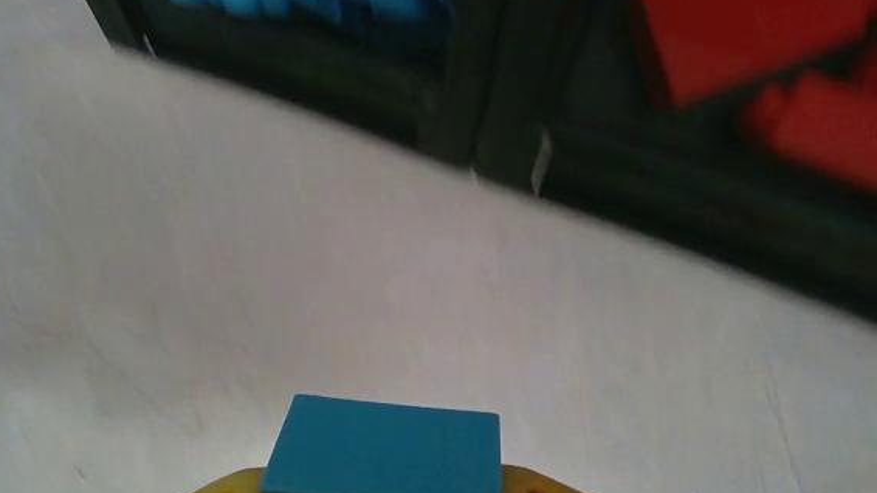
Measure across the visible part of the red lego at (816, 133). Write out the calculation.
Real size ~ 1.8 cm
Edges: (804, 165), (837, 81)
Size in pixels = sqrt((837 - 804)**2 + (165 - 81)**2) = 90 px
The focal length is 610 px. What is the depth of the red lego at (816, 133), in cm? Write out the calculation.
Distance = focal length * real size / size in pixels = 610 * 1.8 / 90 = 12.2 cm
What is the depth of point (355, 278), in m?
0.21
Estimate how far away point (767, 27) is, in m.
0.13
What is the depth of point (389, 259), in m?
0.20
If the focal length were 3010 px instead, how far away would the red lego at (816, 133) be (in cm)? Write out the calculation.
Distance = focal length * real size / size in pixels = 3010 * 1.8 / 90 = 60.2 cm
